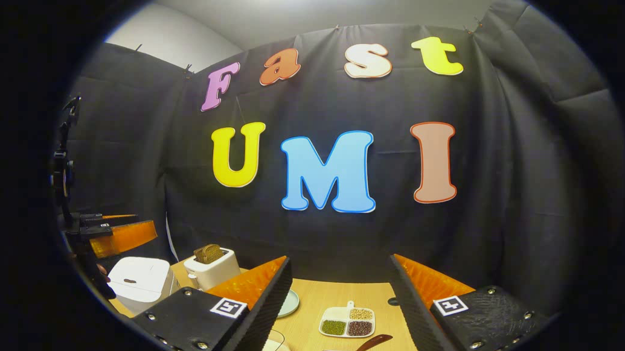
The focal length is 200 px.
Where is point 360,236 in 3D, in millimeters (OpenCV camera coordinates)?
(163, 240, 626)

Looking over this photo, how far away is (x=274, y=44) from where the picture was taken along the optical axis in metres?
0.79

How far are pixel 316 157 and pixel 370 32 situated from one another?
72.1cm

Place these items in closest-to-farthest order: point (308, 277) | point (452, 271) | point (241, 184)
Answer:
point (452, 271), point (308, 277), point (241, 184)

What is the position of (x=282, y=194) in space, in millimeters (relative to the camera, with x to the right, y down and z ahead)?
(-114, 82, 730)

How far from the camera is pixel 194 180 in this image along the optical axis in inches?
34.87

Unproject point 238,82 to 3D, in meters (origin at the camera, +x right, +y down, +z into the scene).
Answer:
(-0.391, -0.532, 0.829)

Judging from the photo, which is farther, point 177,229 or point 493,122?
point 177,229

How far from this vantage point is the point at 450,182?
0.52 m

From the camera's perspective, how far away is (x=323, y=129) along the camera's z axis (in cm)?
67.5

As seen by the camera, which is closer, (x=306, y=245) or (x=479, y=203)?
(x=479, y=203)

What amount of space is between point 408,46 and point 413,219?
2.644 feet

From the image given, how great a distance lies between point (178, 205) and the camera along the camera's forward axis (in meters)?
0.94

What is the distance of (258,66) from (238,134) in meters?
0.41

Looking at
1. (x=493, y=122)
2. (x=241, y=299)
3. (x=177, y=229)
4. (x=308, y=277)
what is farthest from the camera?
(x=177, y=229)

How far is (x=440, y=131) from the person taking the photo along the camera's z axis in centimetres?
52.2

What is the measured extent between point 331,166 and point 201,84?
3.318 ft

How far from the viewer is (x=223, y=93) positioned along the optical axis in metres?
0.85

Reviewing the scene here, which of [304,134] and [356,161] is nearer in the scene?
[356,161]

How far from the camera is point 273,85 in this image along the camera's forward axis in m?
0.76

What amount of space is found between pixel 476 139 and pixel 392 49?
529 mm

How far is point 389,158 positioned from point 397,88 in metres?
0.30

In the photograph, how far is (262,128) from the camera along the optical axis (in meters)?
0.77
